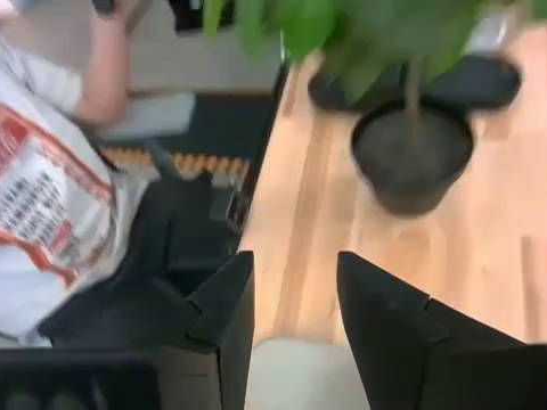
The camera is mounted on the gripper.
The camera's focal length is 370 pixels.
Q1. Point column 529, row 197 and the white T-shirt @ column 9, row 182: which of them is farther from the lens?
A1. The white T-shirt @ column 9, row 182

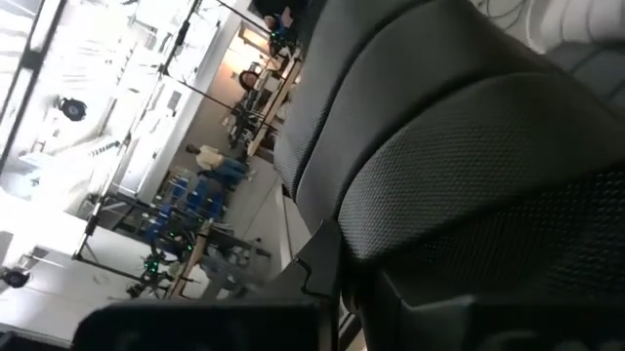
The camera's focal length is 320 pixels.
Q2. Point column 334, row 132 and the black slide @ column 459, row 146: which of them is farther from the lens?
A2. Point column 334, row 132

